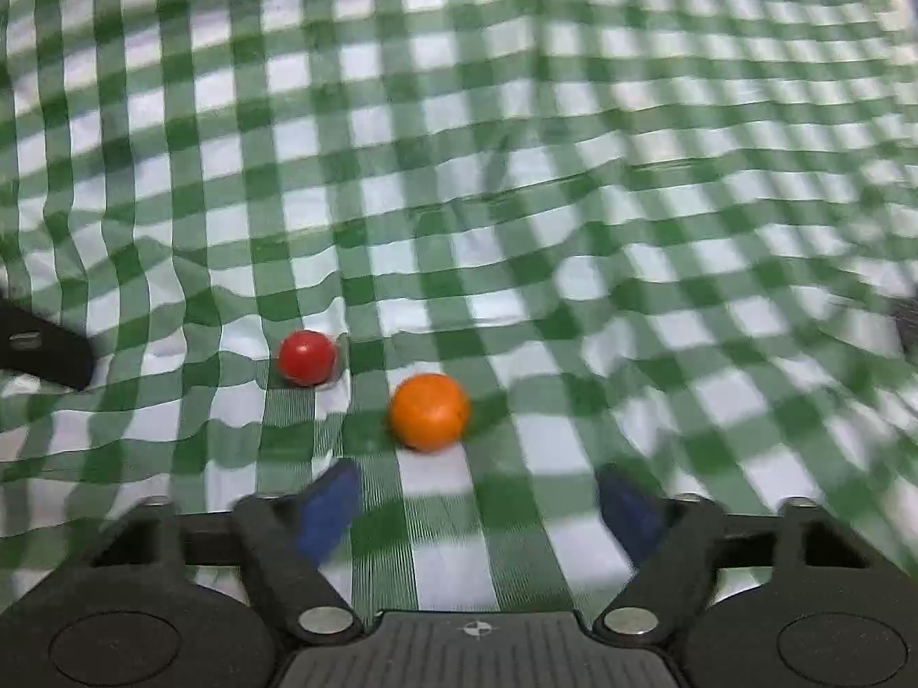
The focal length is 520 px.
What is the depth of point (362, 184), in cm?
37.5
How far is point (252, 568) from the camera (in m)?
0.069
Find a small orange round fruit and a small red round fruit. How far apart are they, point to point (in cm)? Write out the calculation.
Small orange round fruit: at (428, 411), depth ≈ 23.6 cm
Small red round fruit: at (305, 358), depth ≈ 26.7 cm
Offset in the image plane ≈ 7.4 cm
Depth offset = 26.7 − 23.6 = 3.1 cm
Distance = √(offset in the image plane² + depth offset²) = √(7.4² + 3.1²) = 8.0 cm
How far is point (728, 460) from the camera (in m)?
0.234
